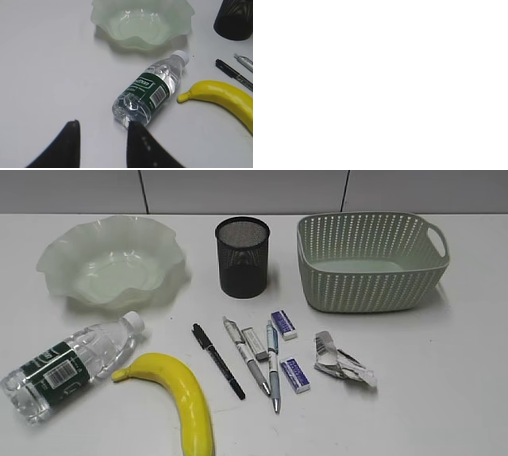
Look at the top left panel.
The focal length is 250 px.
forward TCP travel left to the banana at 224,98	259 mm
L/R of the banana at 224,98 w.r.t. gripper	right
